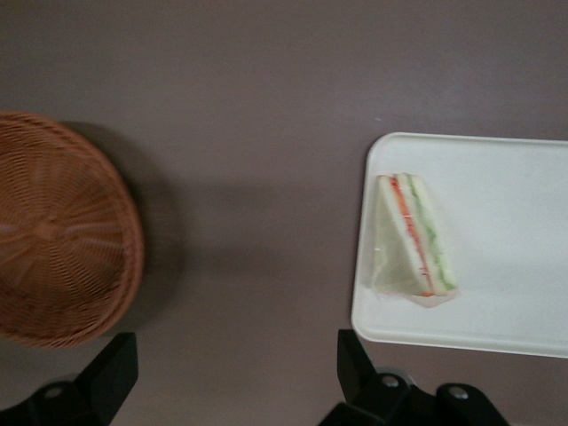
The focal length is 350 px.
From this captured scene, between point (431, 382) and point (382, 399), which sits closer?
point (382, 399)

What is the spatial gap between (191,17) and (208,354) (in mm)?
427

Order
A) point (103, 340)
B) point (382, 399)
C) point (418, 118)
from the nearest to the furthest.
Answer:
point (382, 399) < point (418, 118) < point (103, 340)

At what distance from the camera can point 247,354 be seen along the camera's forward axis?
47.3 cm

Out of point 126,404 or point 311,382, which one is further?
point 126,404

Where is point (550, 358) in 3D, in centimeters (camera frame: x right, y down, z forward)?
(33.7, 17.9, 43.7)

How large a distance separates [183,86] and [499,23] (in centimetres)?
35.3

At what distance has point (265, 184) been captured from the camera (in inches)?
16.53

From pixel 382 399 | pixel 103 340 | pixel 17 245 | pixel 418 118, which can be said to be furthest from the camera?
pixel 103 340

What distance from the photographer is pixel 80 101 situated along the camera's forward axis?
41.5cm

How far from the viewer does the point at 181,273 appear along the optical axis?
1.490 ft

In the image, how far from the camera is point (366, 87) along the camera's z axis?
0.387 metres

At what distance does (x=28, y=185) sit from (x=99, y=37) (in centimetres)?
20.3

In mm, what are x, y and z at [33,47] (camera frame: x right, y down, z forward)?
(-300, -201, 406)

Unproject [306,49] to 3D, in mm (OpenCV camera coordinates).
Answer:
(23, -188, 384)

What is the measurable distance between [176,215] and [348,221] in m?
0.216

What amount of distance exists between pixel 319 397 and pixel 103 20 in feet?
1.800

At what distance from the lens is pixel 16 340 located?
0.437 meters

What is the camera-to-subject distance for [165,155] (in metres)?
0.421

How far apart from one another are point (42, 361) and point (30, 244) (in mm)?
187

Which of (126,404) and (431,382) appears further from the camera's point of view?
(126,404)

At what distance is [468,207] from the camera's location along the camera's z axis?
40.3 cm

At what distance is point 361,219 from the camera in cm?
41.9
